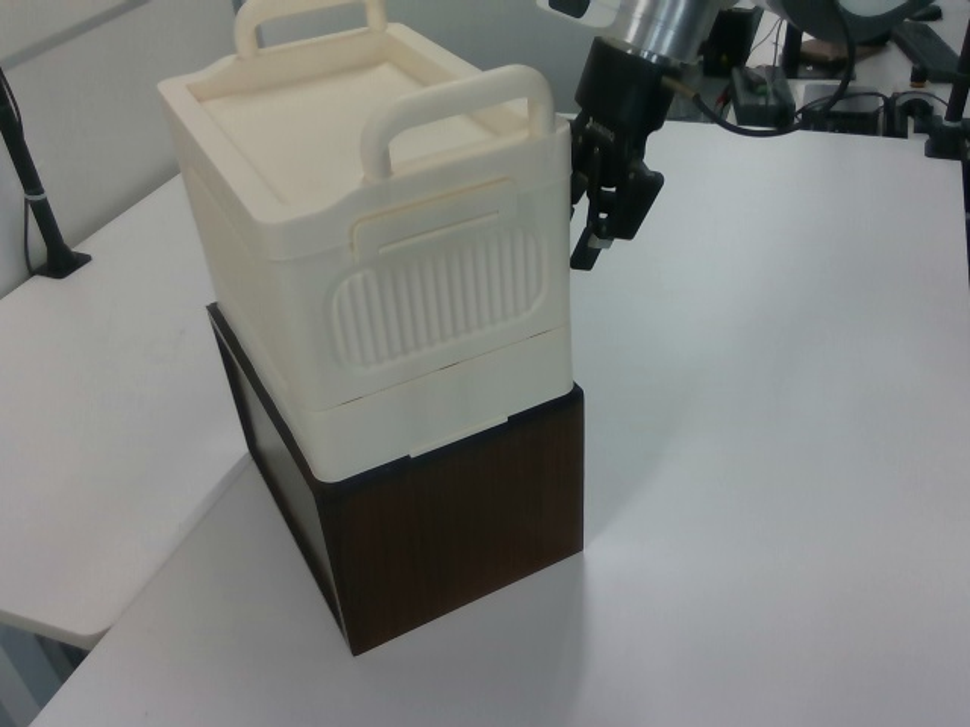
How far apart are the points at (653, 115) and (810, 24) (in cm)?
13.2
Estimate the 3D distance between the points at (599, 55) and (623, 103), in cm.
4.2
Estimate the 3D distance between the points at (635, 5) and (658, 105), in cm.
7.6
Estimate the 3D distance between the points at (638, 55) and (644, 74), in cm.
1.6
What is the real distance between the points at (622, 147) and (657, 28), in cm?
9.1
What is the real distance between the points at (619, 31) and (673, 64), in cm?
5.2
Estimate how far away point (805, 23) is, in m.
0.613
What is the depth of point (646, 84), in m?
0.689
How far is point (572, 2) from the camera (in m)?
0.687
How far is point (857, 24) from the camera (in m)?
0.600
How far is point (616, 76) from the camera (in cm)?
69.2
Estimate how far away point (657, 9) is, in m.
0.659
